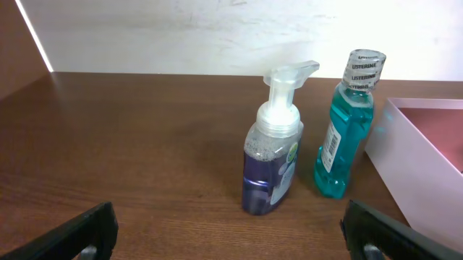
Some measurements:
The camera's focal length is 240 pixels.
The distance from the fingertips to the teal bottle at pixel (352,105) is one hundred ninety-one millimetres.
